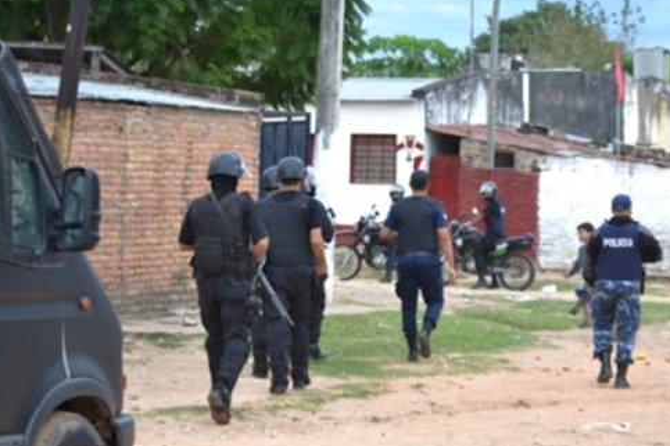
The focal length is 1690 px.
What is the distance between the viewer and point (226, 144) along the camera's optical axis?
21.1 metres

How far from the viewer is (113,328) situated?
25.3 ft

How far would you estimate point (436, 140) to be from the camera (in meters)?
43.8

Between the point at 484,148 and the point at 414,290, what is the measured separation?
25.2m

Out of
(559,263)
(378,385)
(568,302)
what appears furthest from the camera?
(559,263)

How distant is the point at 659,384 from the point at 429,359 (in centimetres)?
240

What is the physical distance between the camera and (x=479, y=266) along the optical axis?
29.0 metres

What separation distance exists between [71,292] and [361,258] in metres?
22.9

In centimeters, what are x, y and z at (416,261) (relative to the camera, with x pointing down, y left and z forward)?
(37, -79, 1628)

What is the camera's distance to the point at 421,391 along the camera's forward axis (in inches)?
584

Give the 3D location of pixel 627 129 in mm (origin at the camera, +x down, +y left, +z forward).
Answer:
(-3020, -9440, 54488)

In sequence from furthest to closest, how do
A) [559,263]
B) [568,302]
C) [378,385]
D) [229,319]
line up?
[559,263], [568,302], [378,385], [229,319]

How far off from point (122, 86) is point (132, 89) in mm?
120

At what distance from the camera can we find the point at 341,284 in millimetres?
28187

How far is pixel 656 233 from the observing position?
38.0 meters

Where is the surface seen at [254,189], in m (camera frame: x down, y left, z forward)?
(-0.44, 1.05, 21.95)

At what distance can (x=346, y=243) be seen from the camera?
30469 mm

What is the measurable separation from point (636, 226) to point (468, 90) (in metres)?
30.9

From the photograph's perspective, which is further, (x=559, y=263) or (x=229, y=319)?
(x=559, y=263)

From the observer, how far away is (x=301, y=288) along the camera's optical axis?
13766 mm

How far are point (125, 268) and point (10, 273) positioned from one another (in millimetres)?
12478

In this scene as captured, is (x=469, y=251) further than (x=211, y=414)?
Yes
